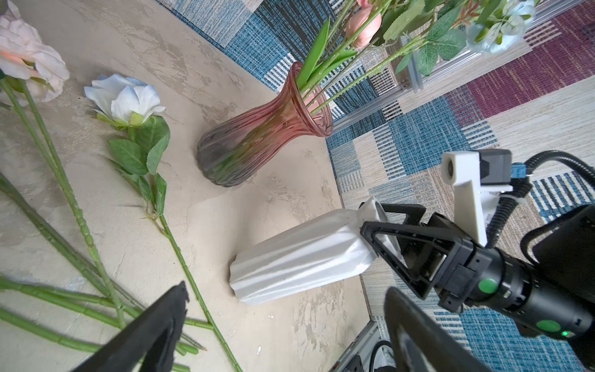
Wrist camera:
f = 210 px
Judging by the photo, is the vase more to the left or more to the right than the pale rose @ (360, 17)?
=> left
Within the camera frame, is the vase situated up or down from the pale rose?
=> down
